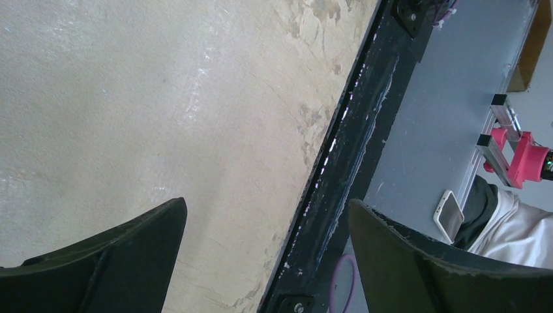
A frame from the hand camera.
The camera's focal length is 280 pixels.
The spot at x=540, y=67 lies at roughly 211.0cm from the camera.
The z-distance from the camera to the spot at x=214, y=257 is 29.6cm.
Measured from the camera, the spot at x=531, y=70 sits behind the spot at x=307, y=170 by 175.9cm.
